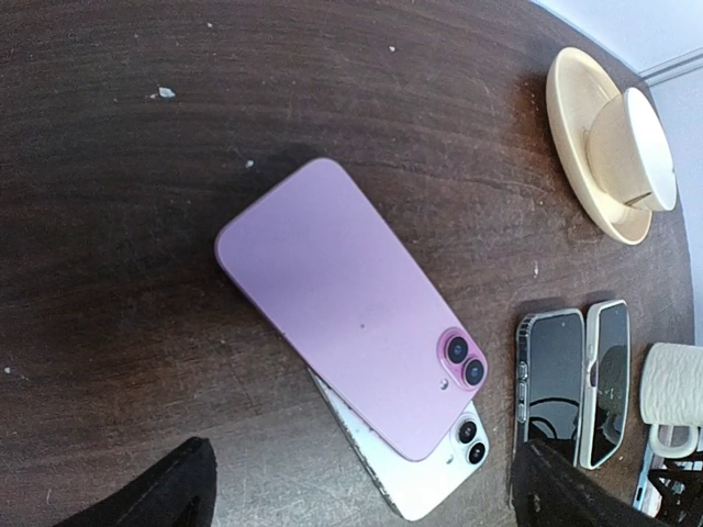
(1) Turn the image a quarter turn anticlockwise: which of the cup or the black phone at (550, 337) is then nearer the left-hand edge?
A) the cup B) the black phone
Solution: A
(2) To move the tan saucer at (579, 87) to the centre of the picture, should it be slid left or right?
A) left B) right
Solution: A
